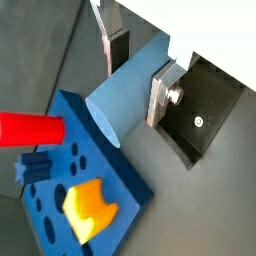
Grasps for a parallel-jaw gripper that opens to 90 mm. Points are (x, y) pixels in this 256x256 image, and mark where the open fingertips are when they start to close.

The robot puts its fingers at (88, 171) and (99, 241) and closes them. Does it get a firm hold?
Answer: Yes

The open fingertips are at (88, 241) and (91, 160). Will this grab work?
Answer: Yes

